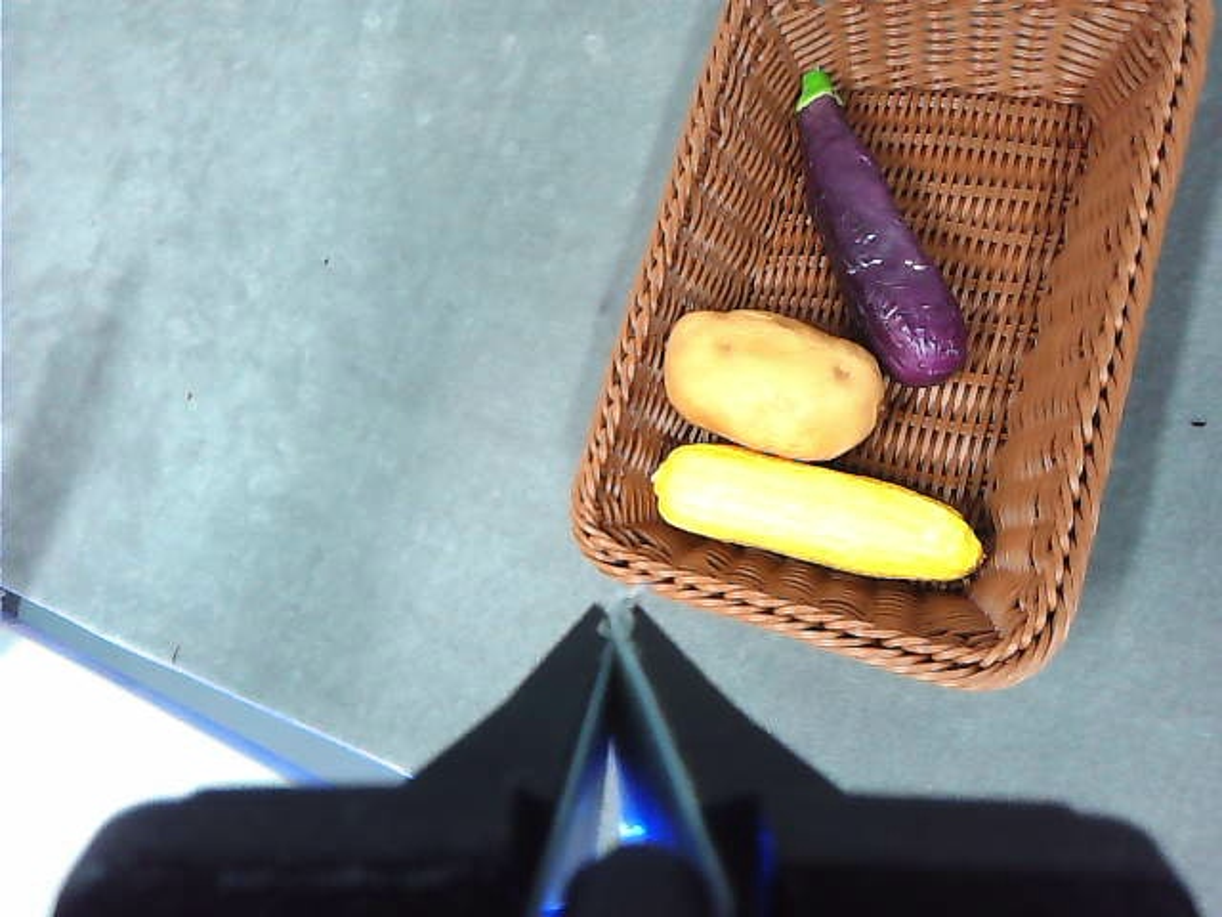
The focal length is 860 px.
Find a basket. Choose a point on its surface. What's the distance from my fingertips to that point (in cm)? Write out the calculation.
Where the fingertips would meet: pixel (625, 621), depth: about 13.4 cm
Basket: pixel (1070, 363), depth: about 32.4 cm
Ahead = object depth - fingertip depth = 32.4 - 13.4 = 19.0 cm
Right of the fingertips: about 16.7 cm
Down from the fingertips: about -6.0 cm
Total distance = sqrt(ahead^2 + right^2 + down^2) = sqrt(19.0^2 + 16.7^2 + (-6.0)^2) = 26.0 cm
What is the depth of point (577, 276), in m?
0.461
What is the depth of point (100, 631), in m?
0.515
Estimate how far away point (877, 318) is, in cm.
35.1
